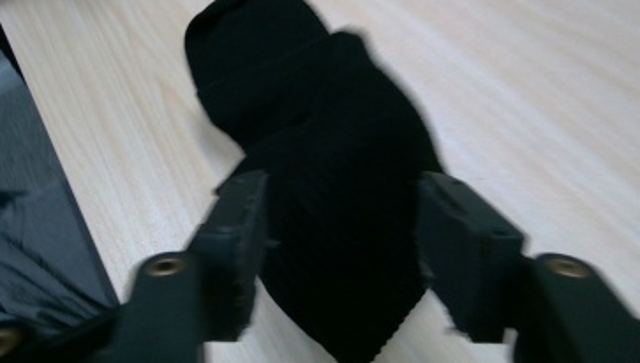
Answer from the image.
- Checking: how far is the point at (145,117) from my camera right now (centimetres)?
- 20.5 centimetres
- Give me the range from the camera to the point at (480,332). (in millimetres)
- 72 millimetres
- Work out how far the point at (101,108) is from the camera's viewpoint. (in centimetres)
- 21.0 centimetres
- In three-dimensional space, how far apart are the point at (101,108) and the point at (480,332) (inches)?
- 8.5 inches
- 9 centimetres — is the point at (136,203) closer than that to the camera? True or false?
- false
